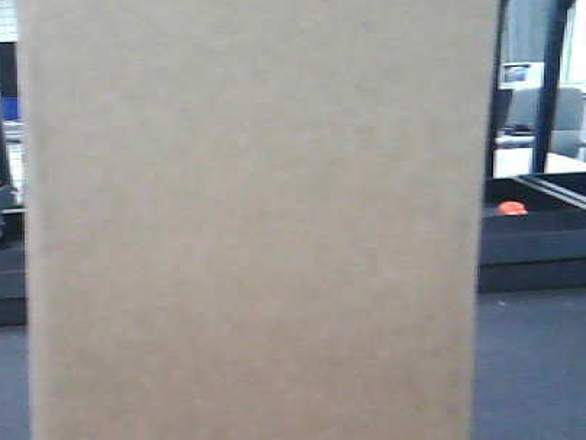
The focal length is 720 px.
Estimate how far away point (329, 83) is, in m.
0.07
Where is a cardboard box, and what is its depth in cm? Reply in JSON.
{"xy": [253, 333], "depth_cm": 7.6}
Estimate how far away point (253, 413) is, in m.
0.08
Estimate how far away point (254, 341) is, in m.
0.08
